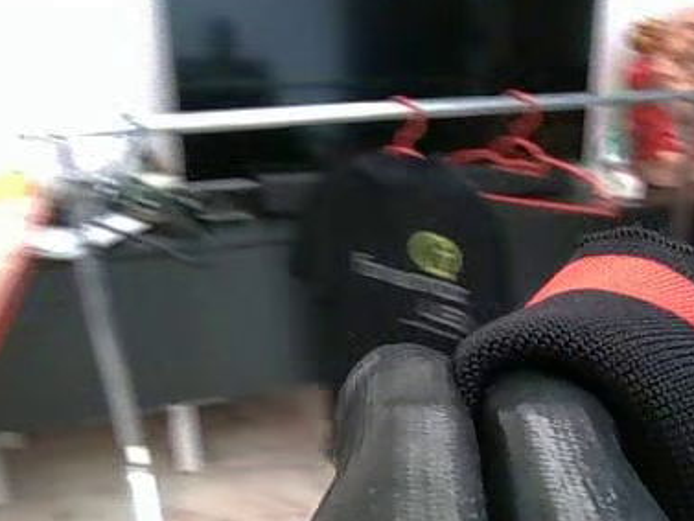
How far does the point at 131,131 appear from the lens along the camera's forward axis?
1.08 m

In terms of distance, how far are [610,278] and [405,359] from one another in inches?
1.51

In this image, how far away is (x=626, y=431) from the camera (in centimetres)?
7.5

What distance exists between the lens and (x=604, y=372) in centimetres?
7.6

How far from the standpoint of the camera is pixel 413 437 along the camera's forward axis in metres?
0.07

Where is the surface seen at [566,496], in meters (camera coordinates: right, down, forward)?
(0.018, 0.020, 0.060)

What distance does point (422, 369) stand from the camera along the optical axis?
0.08 meters

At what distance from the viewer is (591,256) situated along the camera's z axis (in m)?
0.11

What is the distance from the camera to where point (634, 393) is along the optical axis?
7.5 centimetres

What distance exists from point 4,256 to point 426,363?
0.77 meters

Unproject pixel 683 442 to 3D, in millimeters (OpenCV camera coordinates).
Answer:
(34, 19, 72)

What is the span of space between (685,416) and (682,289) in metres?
0.03

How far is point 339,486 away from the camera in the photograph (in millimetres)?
67

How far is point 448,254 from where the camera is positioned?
1.20 m

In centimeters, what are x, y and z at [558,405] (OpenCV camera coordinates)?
(2.1, 1.5, 7.3)
